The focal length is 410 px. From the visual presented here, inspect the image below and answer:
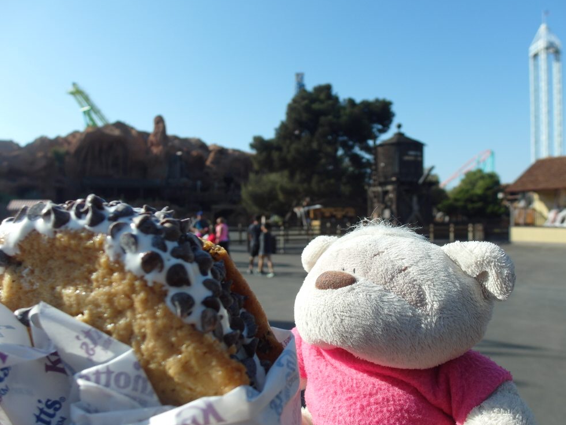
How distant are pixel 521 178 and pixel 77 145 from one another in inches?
1570

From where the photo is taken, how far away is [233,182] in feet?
165

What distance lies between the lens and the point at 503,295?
4.54ft

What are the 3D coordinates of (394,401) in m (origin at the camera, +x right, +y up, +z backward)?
(0.37, -0.63, -1.37)

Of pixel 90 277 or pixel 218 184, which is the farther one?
pixel 218 184

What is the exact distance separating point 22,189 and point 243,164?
77.2 ft

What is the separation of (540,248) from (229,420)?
21.4 meters

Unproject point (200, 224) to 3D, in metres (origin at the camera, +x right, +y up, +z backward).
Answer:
(-2.07, -0.30, -10.37)

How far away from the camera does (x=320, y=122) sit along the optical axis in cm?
2921

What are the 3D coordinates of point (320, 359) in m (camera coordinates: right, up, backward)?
(0.14, -0.56, -1.58)

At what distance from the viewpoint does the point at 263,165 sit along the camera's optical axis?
98.8ft

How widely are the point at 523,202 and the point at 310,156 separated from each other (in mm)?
13163

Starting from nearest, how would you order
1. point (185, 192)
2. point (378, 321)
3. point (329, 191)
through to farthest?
1. point (378, 321)
2. point (329, 191)
3. point (185, 192)

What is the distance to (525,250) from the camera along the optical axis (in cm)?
1732

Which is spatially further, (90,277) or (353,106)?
(353,106)

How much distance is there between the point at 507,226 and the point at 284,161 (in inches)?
603

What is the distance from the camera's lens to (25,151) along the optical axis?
136 ft

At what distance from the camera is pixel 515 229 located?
21415mm

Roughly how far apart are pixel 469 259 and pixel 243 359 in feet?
3.12

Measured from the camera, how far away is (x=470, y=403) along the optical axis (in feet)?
4.30

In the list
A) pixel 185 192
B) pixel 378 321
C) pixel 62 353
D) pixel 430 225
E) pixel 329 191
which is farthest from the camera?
pixel 185 192

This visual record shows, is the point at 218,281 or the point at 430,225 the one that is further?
the point at 430,225

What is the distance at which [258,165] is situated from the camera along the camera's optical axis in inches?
1187
